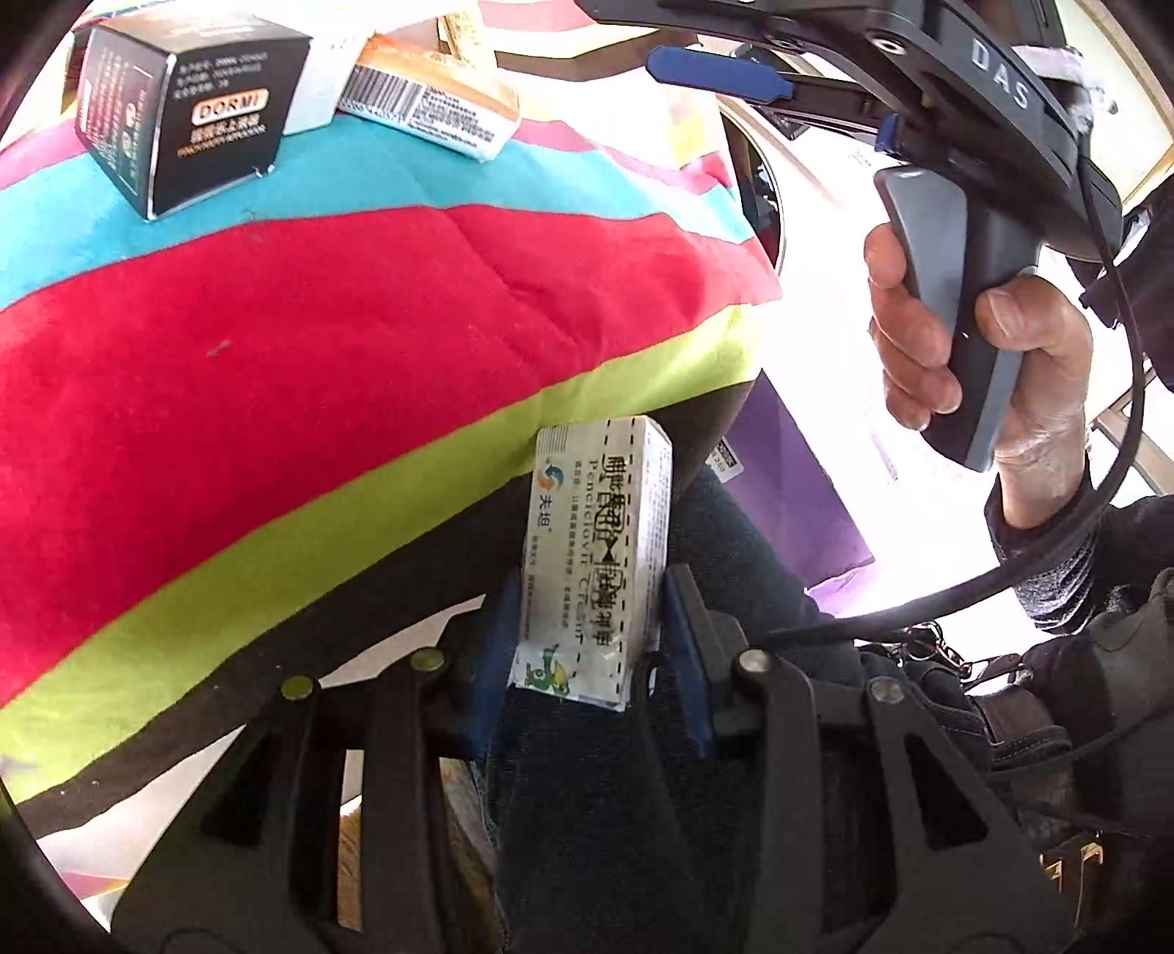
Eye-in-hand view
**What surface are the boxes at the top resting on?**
They are resting on a colorful striped cloth.

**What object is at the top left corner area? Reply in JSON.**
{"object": "black box"}

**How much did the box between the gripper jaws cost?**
Can't tell from the photo.

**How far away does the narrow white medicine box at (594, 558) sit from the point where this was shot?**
11 cm

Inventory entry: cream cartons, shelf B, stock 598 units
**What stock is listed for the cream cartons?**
The listed stock is 598 units.

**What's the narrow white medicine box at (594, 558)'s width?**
4 cm

